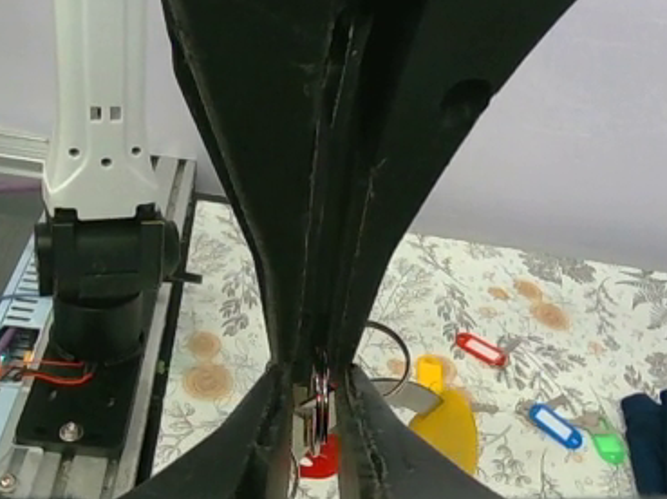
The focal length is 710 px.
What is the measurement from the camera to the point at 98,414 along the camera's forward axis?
0.478 metres

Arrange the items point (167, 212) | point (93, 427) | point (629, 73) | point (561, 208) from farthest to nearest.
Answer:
point (561, 208), point (629, 73), point (167, 212), point (93, 427)

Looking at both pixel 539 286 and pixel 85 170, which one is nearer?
pixel 85 170

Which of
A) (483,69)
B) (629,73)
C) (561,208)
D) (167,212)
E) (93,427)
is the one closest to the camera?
(483,69)

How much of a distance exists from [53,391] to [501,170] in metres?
0.541

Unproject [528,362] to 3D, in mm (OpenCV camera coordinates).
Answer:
(175, 102, 635)

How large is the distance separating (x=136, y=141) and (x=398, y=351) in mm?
301

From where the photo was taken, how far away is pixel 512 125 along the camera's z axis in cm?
78.1

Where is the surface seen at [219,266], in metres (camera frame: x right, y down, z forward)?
(-0.105, 0.016, 0.653)

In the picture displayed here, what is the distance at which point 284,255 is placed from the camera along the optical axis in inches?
4.85

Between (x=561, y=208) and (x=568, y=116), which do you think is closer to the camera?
(x=568, y=116)

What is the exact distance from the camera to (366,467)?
0.091 metres

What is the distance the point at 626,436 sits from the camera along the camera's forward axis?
1.908 ft

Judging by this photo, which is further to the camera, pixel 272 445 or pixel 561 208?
pixel 561 208

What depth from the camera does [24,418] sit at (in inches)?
18.20

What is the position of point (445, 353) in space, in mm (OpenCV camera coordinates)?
(98, 92, 622)

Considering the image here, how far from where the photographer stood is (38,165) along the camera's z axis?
0.724 m

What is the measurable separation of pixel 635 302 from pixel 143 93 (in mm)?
574

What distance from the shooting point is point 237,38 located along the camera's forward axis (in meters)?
0.086

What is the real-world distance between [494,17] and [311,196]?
40mm

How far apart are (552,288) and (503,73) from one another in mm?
676

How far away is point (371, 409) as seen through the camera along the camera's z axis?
114 millimetres

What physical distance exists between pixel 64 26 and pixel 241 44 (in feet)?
1.032
